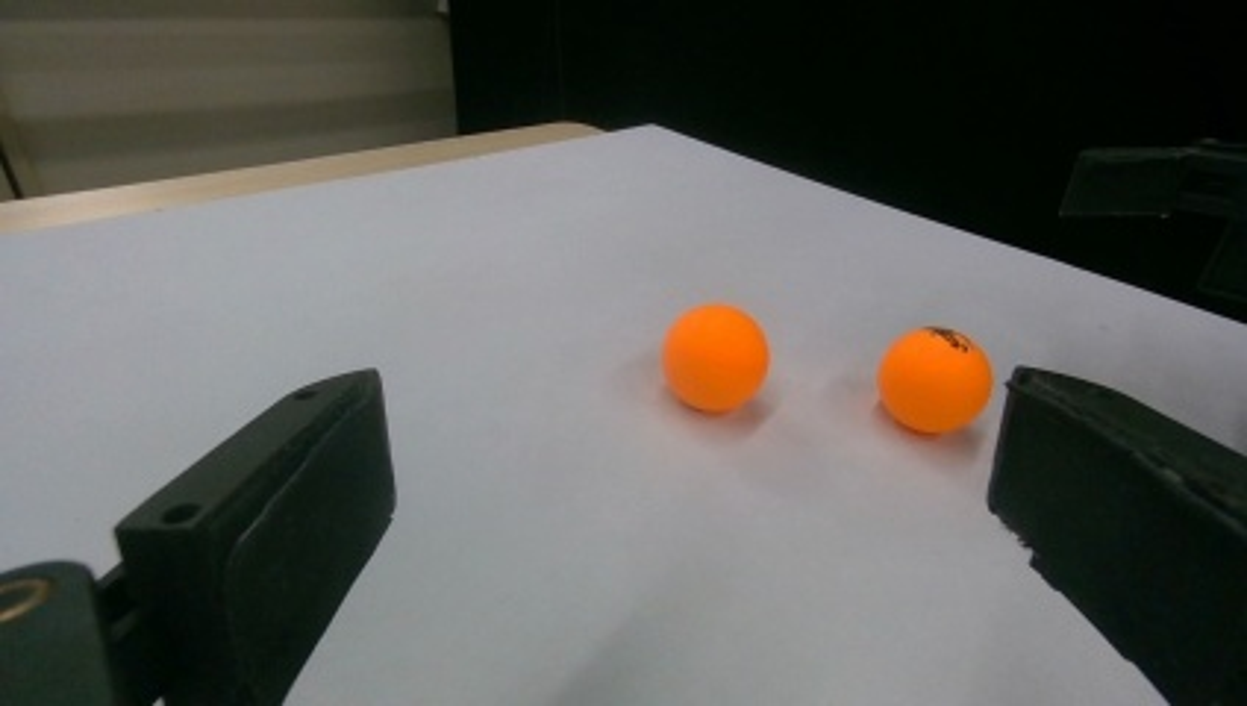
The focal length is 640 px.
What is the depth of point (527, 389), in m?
0.243
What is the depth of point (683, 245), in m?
0.373
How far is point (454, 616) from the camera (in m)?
0.162
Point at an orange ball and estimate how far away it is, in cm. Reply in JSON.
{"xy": [716, 357], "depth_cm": 22.5}
